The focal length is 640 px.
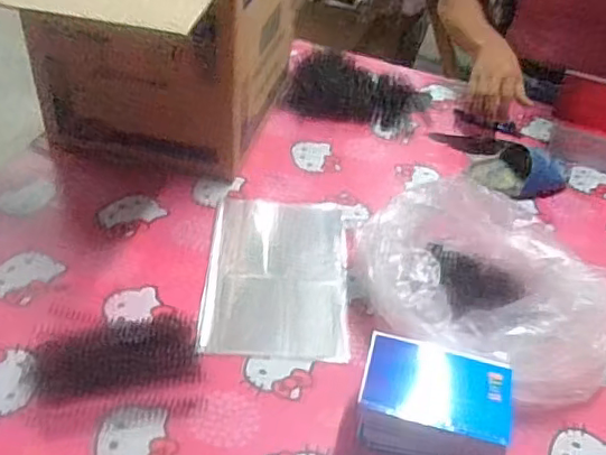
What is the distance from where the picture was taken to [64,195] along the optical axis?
2.955 feet

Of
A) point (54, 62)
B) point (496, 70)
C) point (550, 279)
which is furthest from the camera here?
point (496, 70)

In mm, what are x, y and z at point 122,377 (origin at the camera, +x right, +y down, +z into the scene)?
(-186, 155, 674)

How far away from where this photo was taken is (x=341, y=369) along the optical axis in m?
0.695

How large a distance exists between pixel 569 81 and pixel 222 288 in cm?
65.9

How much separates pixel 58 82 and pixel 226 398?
53.5 cm

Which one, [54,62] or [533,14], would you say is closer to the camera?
[54,62]

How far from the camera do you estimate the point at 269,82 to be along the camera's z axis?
1035 mm

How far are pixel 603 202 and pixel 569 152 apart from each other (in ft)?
0.353

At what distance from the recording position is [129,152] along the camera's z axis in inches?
37.38

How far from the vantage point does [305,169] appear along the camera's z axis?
0.982 metres

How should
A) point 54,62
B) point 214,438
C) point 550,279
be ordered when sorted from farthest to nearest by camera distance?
1. point 54,62
2. point 550,279
3. point 214,438

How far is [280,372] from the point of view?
2.266ft

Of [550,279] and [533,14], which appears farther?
[533,14]

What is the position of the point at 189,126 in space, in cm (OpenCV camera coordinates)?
(-15.9, -14.3, 91.4)

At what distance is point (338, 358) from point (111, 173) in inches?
17.37

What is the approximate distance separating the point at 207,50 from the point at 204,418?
17.49 inches

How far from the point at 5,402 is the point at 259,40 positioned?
551mm

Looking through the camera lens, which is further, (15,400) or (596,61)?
(596,61)

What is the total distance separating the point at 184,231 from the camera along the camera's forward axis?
85.4 centimetres

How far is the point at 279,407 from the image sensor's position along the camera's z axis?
65.8 centimetres

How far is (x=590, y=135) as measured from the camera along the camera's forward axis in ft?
3.381

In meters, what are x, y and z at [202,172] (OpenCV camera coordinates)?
(-0.145, -0.080, 0.931)
